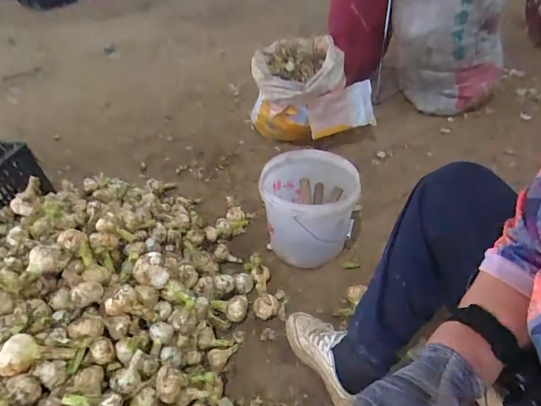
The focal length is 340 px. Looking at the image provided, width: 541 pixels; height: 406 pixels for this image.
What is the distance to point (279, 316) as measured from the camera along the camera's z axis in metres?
0.80

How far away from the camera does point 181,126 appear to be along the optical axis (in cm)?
146.0

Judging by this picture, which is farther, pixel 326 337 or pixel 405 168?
pixel 405 168

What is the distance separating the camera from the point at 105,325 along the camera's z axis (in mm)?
655

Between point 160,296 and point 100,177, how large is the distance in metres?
0.54

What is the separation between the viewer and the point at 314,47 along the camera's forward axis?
3.885 ft

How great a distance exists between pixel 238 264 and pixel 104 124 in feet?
3.45

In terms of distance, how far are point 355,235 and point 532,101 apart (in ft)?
3.68

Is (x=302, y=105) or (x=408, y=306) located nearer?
(x=408, y=306)

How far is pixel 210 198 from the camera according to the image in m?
1.19

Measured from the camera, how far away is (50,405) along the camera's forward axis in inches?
20.80

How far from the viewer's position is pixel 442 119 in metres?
1.34

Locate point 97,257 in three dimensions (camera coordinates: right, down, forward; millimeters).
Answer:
(-376, 119, 755)

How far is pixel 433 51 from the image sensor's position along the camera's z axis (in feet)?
4.08

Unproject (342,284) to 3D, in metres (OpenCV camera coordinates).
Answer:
(0.191, 0.215, 0.898)

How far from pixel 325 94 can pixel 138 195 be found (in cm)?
65.8

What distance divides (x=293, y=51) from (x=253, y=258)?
0.78 metres

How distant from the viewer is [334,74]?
3.627 ft

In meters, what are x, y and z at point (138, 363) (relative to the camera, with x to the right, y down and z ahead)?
(-0.244, 0.298, 0.635)

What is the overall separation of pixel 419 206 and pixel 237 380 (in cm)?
49.0

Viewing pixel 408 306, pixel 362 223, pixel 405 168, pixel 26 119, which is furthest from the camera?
pixel 26 119

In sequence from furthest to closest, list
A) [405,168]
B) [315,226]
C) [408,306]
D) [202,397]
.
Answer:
[405,168], [315,226], [202,397], [408,306]
